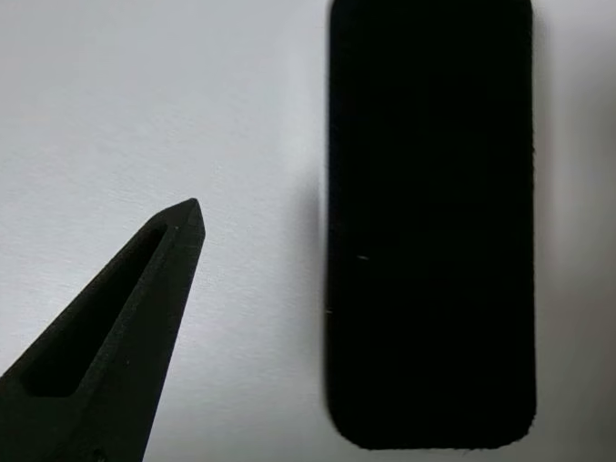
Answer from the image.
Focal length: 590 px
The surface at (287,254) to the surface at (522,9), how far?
107 millimetres.
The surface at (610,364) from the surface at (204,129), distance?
150 millimetres.
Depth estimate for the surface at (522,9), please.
181 millimetres.
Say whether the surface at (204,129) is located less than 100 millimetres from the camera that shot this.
No.
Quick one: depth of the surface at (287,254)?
186 millimetres.
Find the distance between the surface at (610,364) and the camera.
181 millimetres.
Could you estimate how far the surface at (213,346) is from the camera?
185 millimetres.
